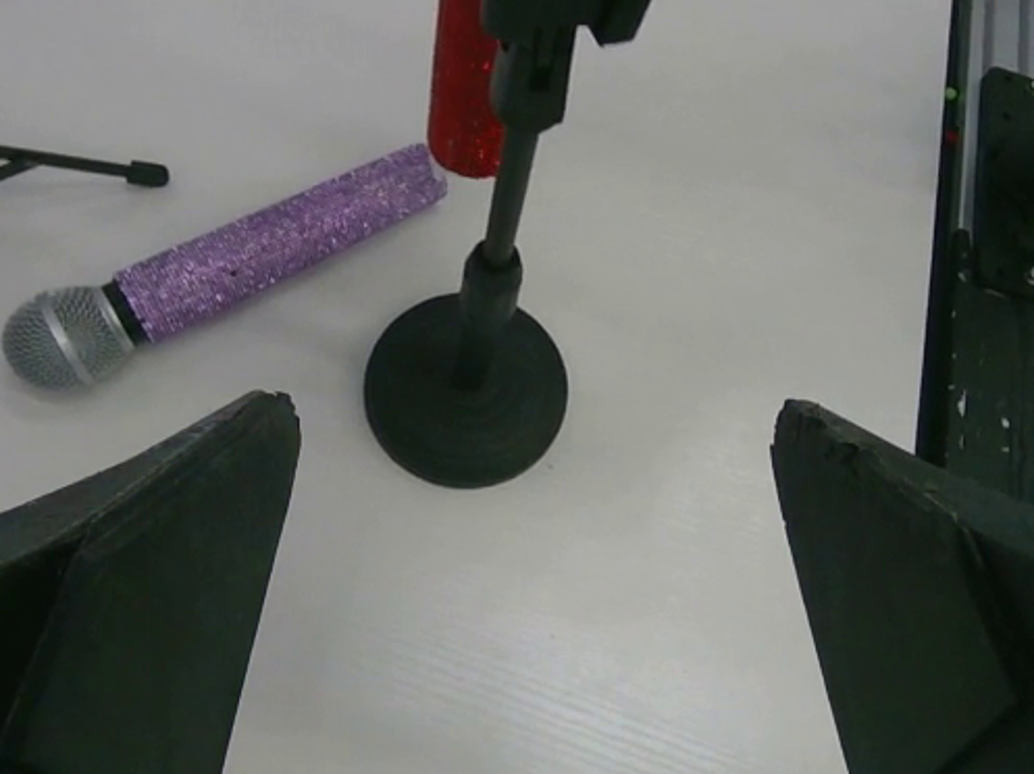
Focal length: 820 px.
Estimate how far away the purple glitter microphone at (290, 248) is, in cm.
41.3
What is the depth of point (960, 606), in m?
0.083
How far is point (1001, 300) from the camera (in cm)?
53.0
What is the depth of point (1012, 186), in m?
0.558
